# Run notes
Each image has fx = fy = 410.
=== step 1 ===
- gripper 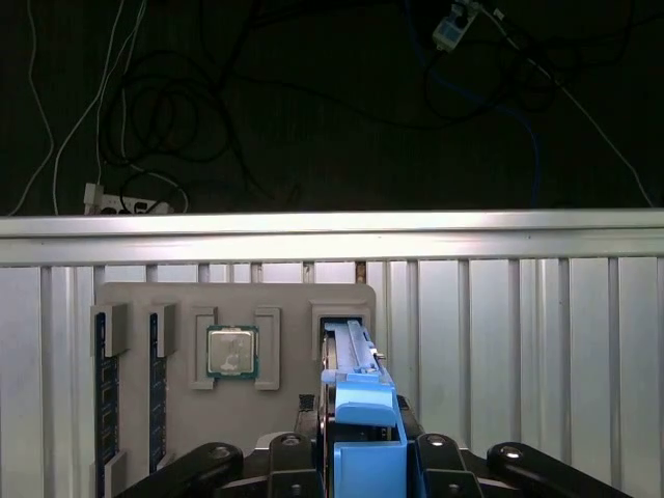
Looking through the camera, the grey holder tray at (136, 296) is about 11.9 in away.
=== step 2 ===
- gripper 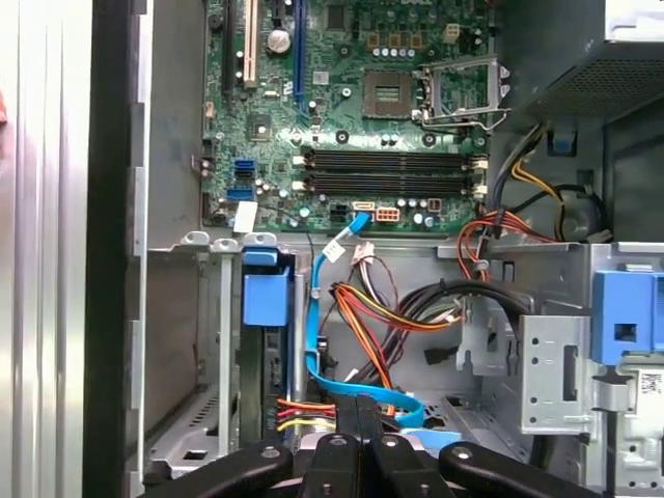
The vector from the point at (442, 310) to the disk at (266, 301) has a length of 7.4 in.
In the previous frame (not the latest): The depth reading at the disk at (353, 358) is 7.2 in.
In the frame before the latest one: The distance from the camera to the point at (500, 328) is 12.5 in.
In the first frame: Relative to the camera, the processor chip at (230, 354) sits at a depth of 11.5 in.
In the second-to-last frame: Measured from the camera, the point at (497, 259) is 12.5 in away.
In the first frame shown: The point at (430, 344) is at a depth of 12.5 in.
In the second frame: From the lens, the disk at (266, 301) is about 8.5 in away.
